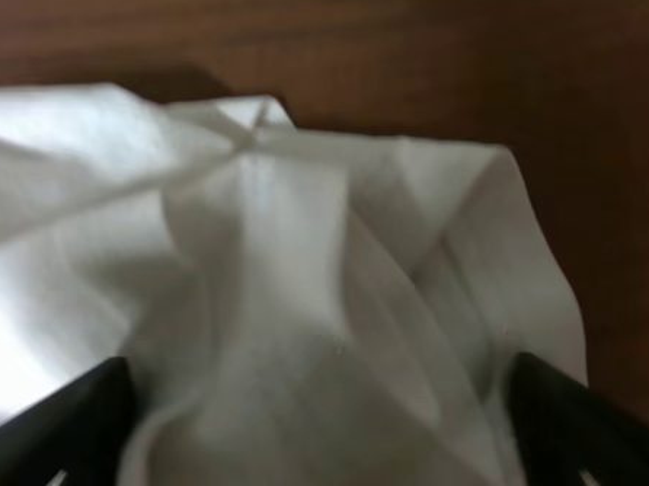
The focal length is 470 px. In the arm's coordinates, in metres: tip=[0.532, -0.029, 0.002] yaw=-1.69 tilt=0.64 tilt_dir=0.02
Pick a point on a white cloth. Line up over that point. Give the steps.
White cloth: pixel (310, 269)
Spot straight below the gripper: (316, 395)
Gap right in the picture ≈ 0.000 m
Gap up in the picture ≈ 0.024 m
Picture right, in the arm's axes = (cos(yaw), sin(yaw)) = (cos(-1.69), sin(-1.69)) = (-0.119, -0.993)
Picture up, in the arm's axes = (-sin(yaw), cos(yaw)) = (0.993, -0.119)
Move = gap right × picture right + gap up × picture up = 0.000 × (-0.119, -0.993) + 0.024 × (0.993, -0.119) = (0.024, -0.003) m
Goal = tip + move = (0.532, -0.029) + (0.024, -0.003) = (0.556, -0.032) m
Length of the move = √(0.024² + (-0.003)²) = 0.024 m
Lined up before the move (within 0.02 m)? 0.024 ≥ 0.02, so no
